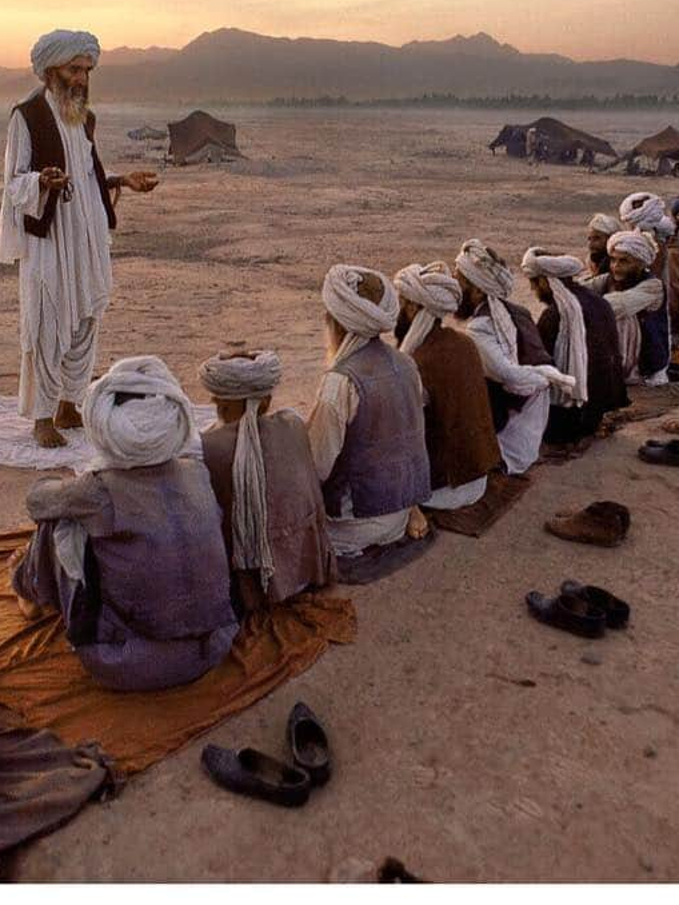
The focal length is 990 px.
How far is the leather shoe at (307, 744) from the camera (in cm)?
304.3
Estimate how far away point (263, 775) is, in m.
2.90
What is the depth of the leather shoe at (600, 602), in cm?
385.0
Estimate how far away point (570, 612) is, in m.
3.79
